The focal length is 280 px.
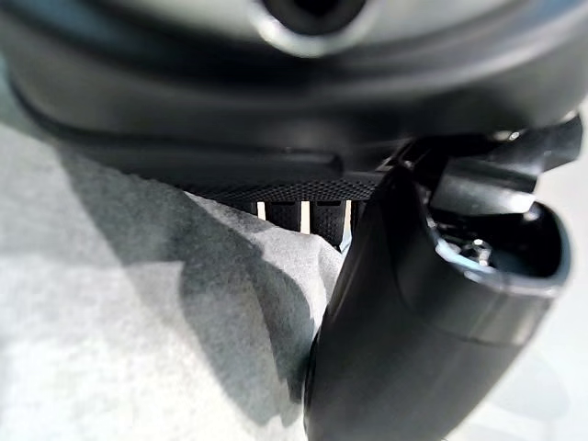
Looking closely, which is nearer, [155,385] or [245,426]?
[155,385]

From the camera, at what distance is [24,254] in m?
0.05

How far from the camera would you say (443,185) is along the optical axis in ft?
0.23

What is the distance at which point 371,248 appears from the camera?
76mm

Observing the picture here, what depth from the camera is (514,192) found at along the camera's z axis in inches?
2.66

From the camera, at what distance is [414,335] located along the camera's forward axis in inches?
2.60

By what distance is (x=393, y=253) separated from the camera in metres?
0.07

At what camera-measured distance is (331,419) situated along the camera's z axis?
9.4 centimetres

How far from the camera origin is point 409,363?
6.9 cm

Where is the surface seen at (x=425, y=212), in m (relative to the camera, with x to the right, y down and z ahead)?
(0.027, -0.004, 0.064)

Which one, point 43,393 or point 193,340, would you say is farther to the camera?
point 193,340

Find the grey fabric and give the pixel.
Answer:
(138, 339)

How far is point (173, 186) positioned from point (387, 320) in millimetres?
69

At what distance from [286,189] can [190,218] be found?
0.03 m

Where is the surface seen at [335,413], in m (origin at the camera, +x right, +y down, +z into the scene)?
(0.009, 0.060, 0.092)

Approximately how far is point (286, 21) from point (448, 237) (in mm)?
60

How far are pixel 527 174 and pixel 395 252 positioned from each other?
3.7 cm
